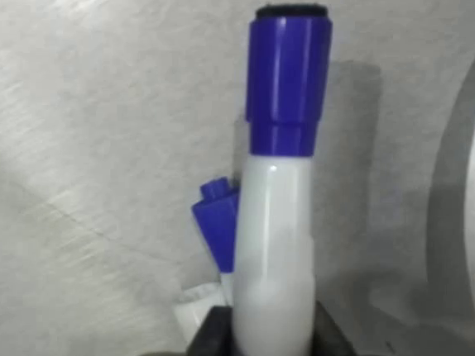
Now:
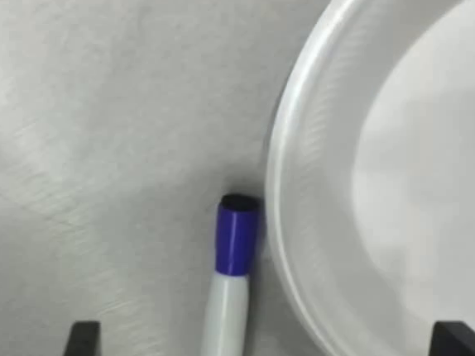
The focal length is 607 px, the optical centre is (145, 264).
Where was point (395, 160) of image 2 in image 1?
out of view
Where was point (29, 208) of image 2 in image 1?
[107, 237]
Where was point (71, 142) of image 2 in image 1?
[169, 147]
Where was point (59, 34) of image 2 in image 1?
[161, 3]
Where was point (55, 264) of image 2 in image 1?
[137, 313]
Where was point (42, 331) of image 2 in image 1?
out of view
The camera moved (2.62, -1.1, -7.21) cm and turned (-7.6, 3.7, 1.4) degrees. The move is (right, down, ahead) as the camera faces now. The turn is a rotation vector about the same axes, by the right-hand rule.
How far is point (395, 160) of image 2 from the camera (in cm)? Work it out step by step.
Match in image 1: out of view, so can't triangulate
Depth by eye ≈ 24.5 cm
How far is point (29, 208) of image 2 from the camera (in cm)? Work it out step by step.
Match in image 1: (107, 237)
Lens distortion: small
Corrected for the turn = (107, 237) rotated by (7.6, -3.7, -1.4) degrees = (65, 156)
Shift in y = 156 - 208 = -52 px
Pixels from centre = 156 - 264 = -108 px
Depth = (focal length × move down - pixels from centre × move ahead) / shift = (607 × (-1.1) - (-108) × (-7.21)) / (-52) = (-667.7 - 778.68) / (-52) = -1446.38 / (-52) = 27.8 cm
